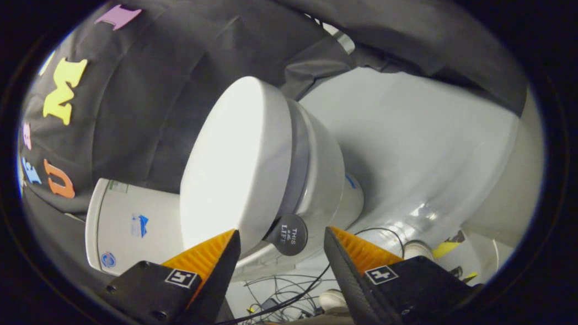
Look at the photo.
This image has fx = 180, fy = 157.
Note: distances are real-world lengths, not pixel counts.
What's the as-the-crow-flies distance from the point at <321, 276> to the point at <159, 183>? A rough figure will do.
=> 42 in
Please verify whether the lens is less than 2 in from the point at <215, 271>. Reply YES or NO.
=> NO
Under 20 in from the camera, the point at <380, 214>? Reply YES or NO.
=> YES
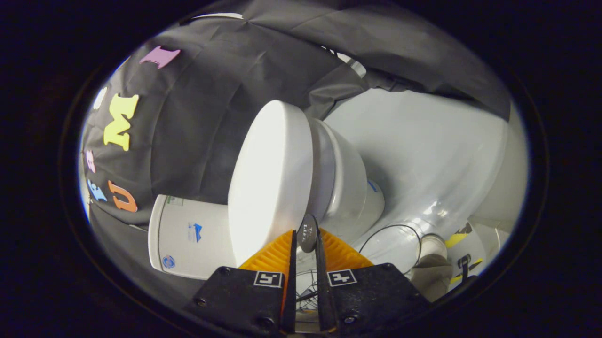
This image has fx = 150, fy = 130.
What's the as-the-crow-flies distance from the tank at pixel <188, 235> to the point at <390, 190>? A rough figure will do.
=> 27 in
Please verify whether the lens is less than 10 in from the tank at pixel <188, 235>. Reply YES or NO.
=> NO
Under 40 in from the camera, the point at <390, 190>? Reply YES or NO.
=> YES
